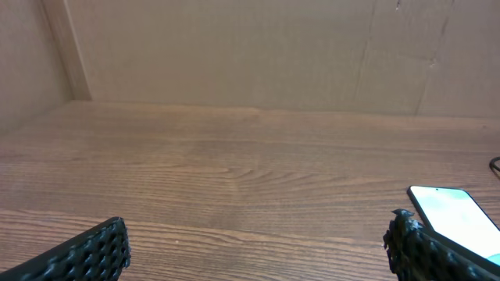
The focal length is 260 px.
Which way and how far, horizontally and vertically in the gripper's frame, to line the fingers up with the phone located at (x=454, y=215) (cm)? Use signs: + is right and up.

[+24.9, -14.5]

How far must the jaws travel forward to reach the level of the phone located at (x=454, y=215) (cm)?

16.5

